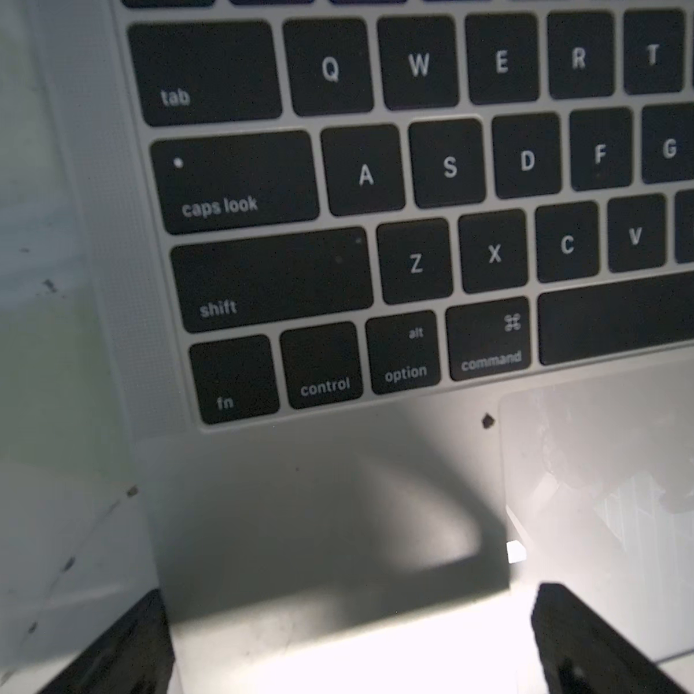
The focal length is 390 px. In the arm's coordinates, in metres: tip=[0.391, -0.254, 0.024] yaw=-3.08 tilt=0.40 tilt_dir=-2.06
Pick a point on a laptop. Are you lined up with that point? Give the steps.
Laptop: pixel (506, 261)
Spot straight below the gripper: (354, 582)
Error right in the picture ≈ 0.037 m
Error up in the picture ≈ 0.074 m
Picture right, in the arm's axes = (cos(yaw), sin(yaw)) = (cos(-3.08), sin(-3.08)) = (-0.998, -0.062)
Picture up, in the arm's axes = (-sin(yaw), cos(yaw)) = (0.062, -0.998)
Move = error right * picture right + error up * picture up = 0.037 * (-0.998, -0.062) + 0.074 * (0.062, -0.998) = (-0.032, -0.076) m
Goal = tip + move = (0.391, -0.254) + (-0.032, -0.076) = (0.359, -0.330) m
Distance to move = sqrt((-0.032)^2 + (-0.076)^2) = 0.082 m
Lined up (within 0.02 m)? 0.082 >= 0.02, so no
